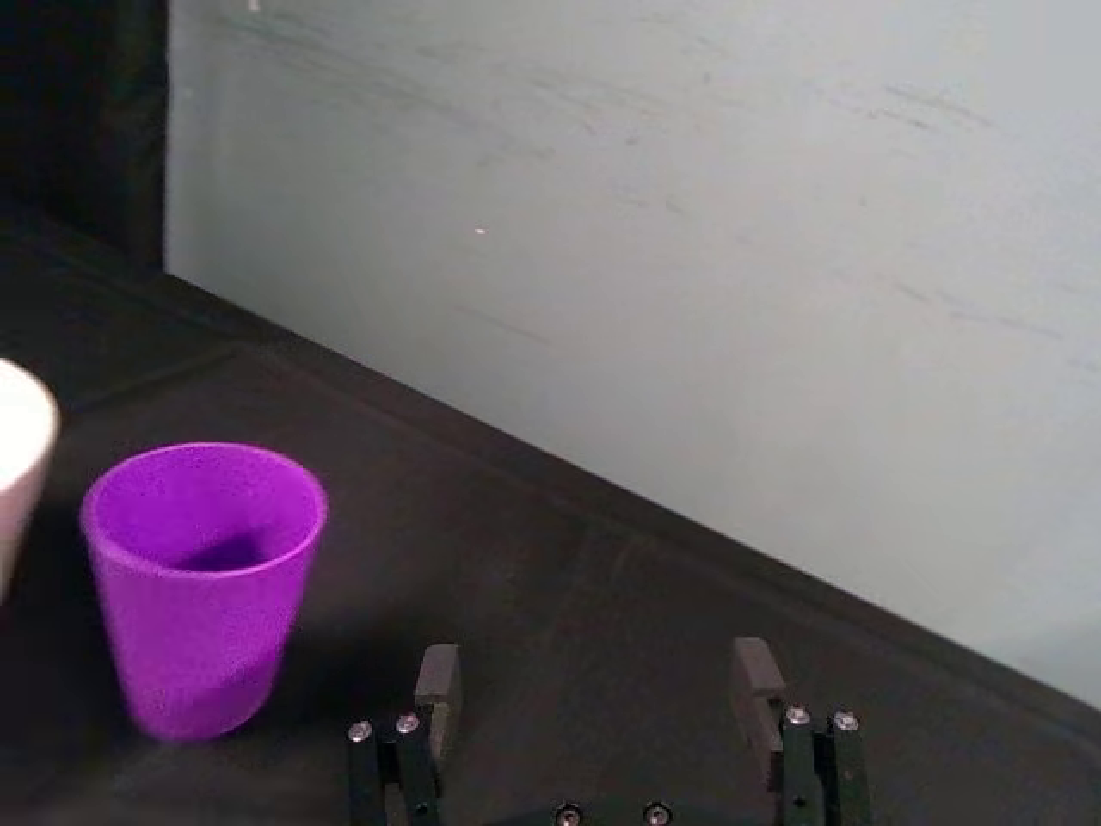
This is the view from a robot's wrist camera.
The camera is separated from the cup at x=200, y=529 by 23.0 centimetres.
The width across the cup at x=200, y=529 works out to 5.9 centimetres.
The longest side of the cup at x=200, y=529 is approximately 9.3 centimetres.
